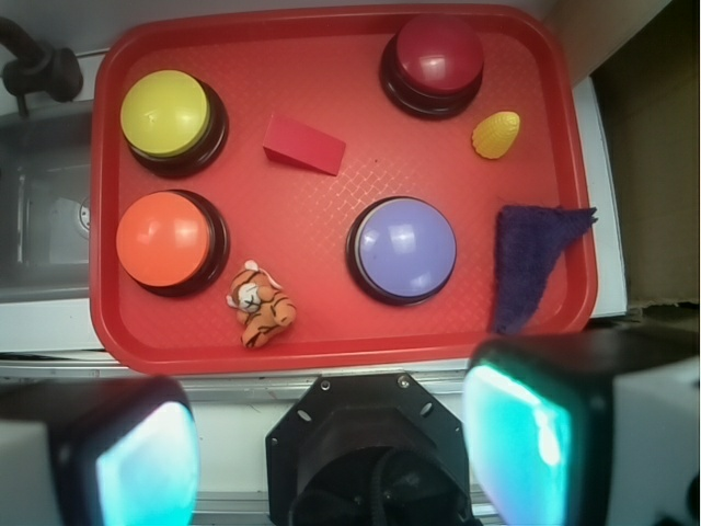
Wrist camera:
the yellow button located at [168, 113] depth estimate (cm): 27.0
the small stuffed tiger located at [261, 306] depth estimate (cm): 26.8
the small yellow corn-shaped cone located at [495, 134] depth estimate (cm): 27.6
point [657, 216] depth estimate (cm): 27.9
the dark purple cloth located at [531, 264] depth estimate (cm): 28.6
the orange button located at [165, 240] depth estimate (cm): 26.3
